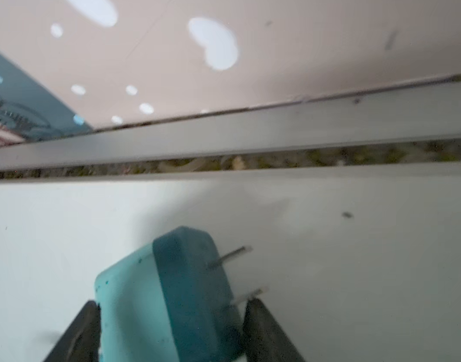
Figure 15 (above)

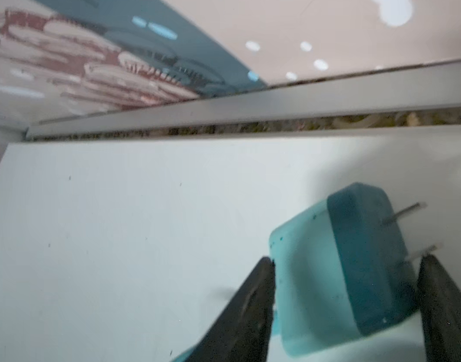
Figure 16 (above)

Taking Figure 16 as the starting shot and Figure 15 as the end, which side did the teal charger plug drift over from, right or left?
right
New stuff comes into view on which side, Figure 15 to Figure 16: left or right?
left
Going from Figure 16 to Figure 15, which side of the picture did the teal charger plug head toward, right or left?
left
